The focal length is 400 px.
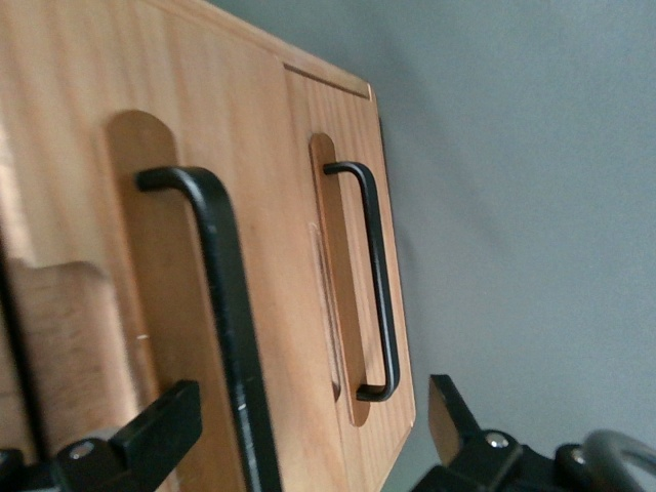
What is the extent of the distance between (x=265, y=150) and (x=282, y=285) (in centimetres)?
7.3

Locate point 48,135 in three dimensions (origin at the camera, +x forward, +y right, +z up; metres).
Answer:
(0.119, -0.087, 0.034)

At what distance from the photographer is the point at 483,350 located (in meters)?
0.37

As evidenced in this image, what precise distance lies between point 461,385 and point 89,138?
36.9 cm

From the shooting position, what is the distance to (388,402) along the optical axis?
1.121 ft

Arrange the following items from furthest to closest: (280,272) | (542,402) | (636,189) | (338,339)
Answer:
1. (542,402)
2. (636,189)
3. (338,339)
4. (280,272)

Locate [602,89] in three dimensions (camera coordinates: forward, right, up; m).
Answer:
(0.293, 0.202, 0.118)

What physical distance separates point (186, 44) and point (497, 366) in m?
0.35

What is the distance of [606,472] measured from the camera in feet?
0.27

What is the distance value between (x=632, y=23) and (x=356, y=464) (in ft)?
1.21

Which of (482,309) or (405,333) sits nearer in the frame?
(482,309)

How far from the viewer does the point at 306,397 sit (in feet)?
0.72

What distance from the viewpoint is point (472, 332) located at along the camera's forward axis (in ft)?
1.21

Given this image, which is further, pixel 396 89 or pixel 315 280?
pixel 396 89

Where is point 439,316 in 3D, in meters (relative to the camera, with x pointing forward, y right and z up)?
(0.382, 0.103, -0.067)

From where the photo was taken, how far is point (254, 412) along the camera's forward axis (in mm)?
135

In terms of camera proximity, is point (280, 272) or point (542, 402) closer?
point (280, 272)

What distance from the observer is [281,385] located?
0.20 meters

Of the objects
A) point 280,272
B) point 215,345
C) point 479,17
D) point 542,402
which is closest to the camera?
point 215,345

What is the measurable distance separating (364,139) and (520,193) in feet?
0.46

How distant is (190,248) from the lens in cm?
13.6

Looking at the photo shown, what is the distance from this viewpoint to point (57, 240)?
11.9 centimetres

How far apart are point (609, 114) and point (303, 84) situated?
23.0cm
